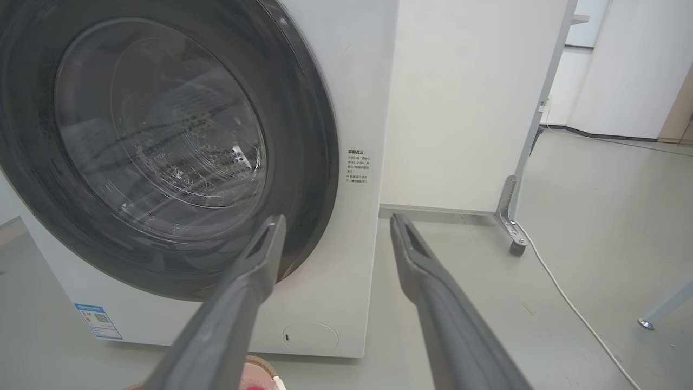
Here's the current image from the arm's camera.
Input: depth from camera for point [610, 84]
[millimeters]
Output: 2677 mm
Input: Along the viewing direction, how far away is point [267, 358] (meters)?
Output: 0.599 m
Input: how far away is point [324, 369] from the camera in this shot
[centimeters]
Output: 57.9 cm
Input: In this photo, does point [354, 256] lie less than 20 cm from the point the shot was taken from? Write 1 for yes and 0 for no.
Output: 0
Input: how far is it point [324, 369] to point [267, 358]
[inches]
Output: 5.2 in
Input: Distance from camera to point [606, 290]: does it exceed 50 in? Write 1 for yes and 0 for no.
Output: 0
